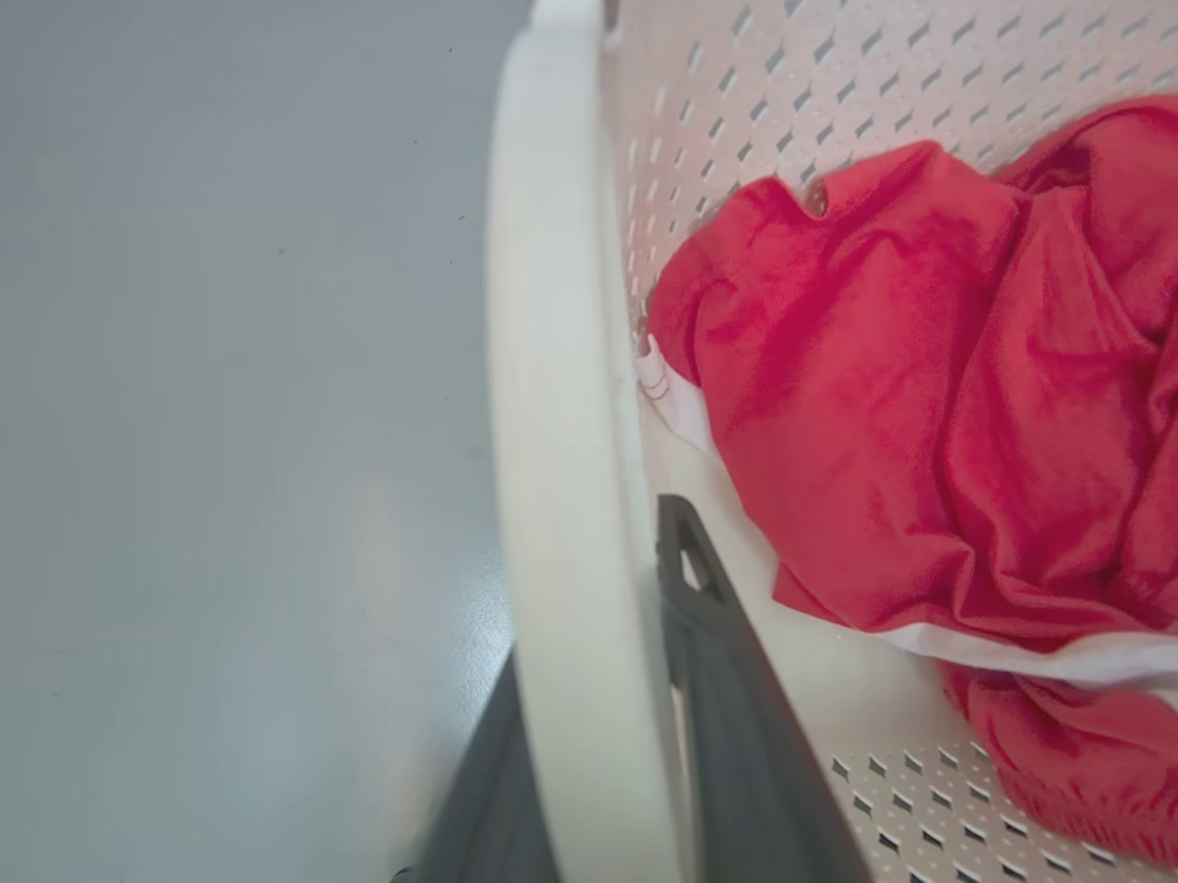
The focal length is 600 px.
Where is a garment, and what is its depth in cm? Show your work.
Pixel: (1043, 375)
Opposite edges: (1035, 145), (1035, 817)
Size in the image = 817 - 145 = 672 px
Real size ≈ 19.4 cm
Depth = focal length × real size / size in the image = 600 × 19.4 / 672 = 17.3 cm
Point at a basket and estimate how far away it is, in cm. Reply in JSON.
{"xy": [673, 96], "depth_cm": 13.2}
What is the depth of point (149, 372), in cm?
19.1
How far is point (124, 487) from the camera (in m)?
0.190
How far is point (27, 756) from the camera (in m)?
0.183
